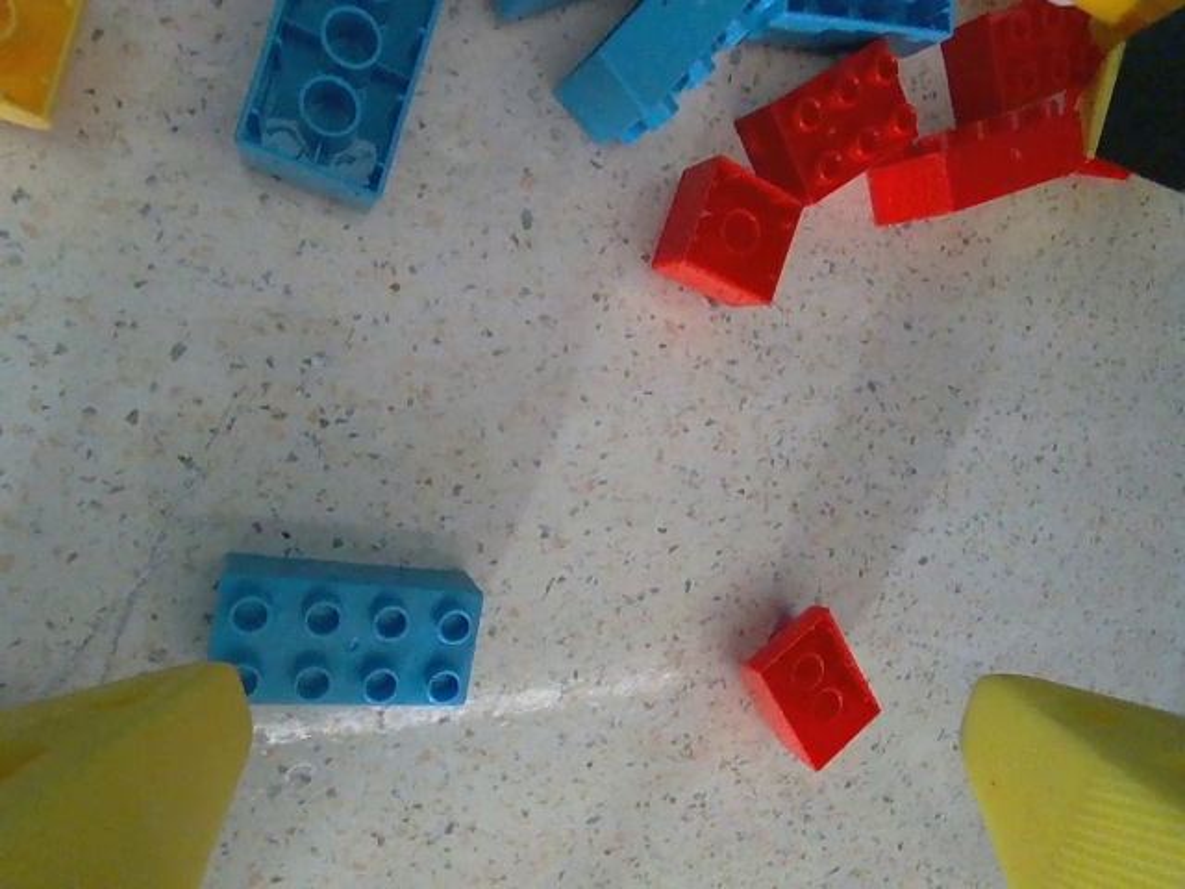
### Planning a pinch grasp on the small red brick at [813, 688]: how wide is it? Report lengths in cm. Round it.
4cm

### What depth does the camera see the upturned blue brick at [337, 95] at? Report lengths in cm. Round it.
16cm

### What's the z-distance of the small red brick at [813, 688] from the camera? Report lengths in cm. Round it.
23cm

